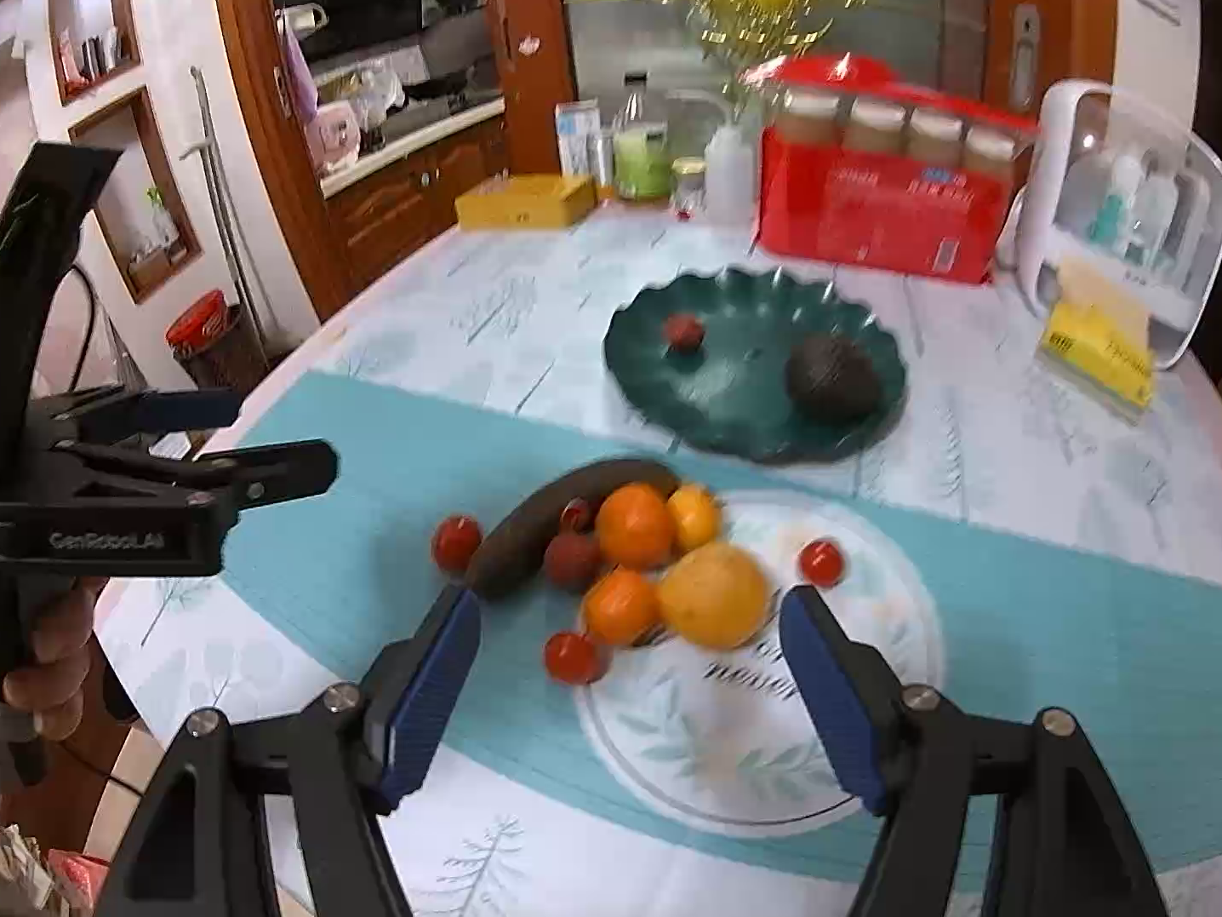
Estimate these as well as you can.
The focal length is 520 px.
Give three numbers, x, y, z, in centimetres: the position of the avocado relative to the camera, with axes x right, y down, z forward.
(13.4, -5.1, 32.4)
